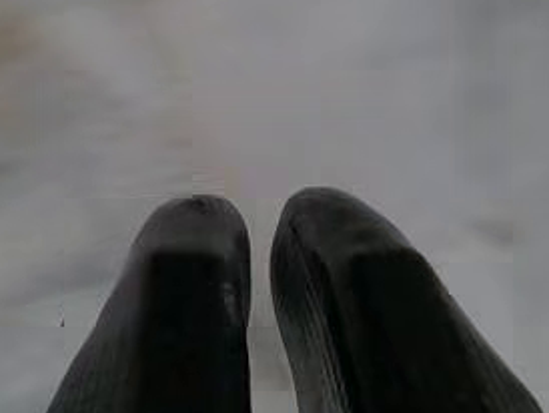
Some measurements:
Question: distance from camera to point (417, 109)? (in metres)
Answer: Point (417, 109) sits about 0.813 metres away.

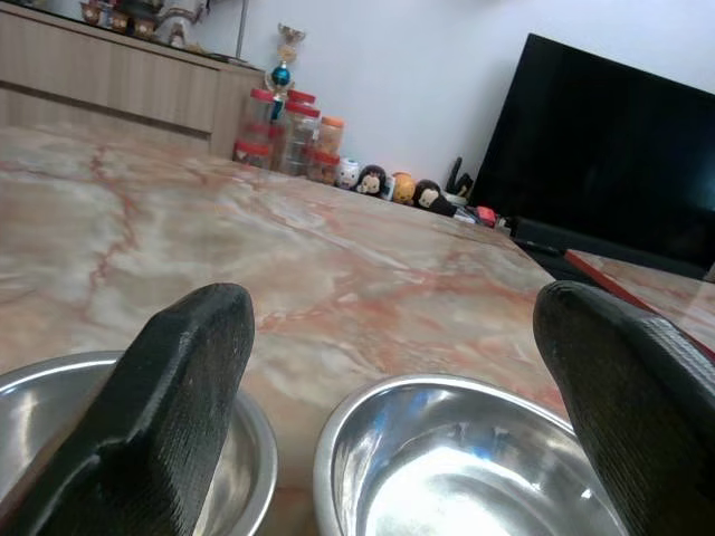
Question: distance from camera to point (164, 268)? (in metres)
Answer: Point (164, 268) sits about 0.392 metres away.

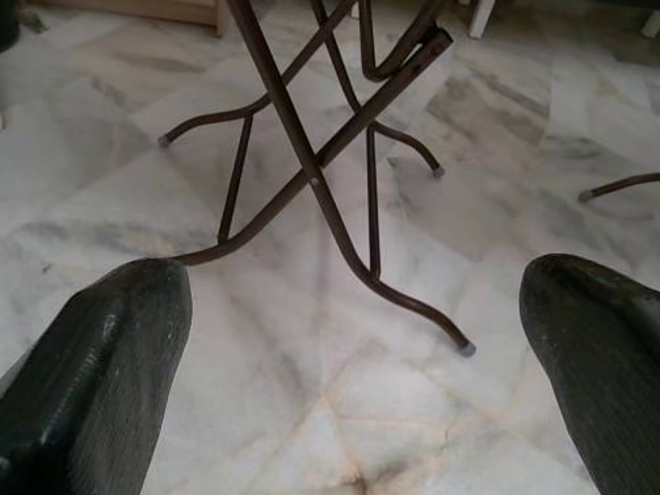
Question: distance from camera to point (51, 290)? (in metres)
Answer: Point (51, 290) sits about 0.906 metres away.

